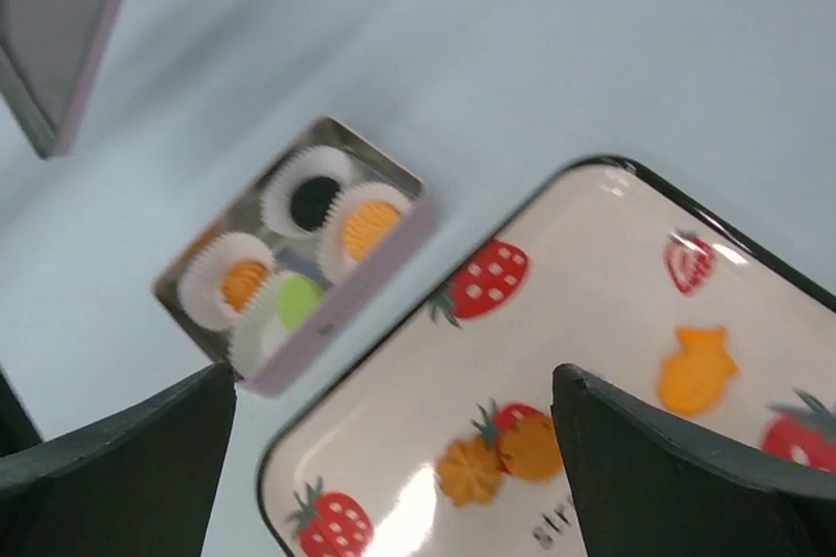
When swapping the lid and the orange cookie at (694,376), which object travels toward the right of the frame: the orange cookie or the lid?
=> The lid.
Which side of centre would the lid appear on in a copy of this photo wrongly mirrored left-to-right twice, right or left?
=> Left.
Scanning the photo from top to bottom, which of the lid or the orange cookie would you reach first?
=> The lid.
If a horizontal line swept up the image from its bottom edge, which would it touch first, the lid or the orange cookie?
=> The orange cookie.
